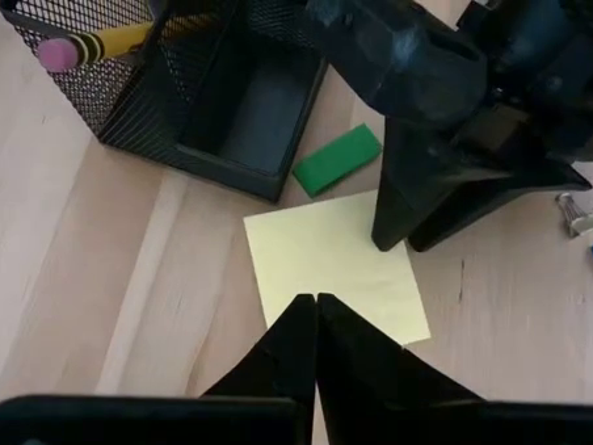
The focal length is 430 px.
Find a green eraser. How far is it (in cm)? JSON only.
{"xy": [336, 158], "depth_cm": 23.5}
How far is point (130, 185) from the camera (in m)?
0.234
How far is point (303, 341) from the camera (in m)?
0.077
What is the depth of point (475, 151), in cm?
15.8
